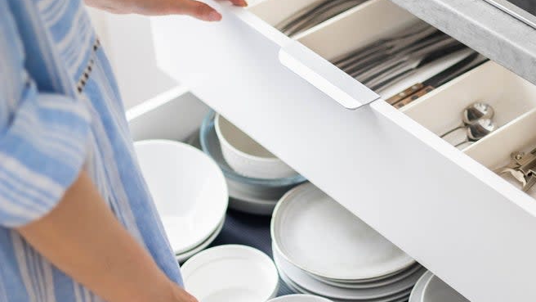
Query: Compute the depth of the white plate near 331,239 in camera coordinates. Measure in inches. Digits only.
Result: 100.3
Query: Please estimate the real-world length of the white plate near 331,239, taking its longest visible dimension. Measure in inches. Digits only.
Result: 7.8
